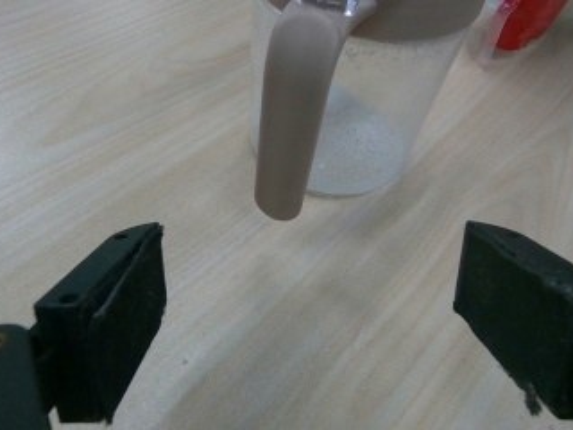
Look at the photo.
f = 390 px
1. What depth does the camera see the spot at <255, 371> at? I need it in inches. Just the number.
5.0
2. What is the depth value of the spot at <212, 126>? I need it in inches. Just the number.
7.8
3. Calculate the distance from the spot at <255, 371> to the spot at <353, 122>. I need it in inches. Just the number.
3.7
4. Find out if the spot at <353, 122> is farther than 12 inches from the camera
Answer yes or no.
no
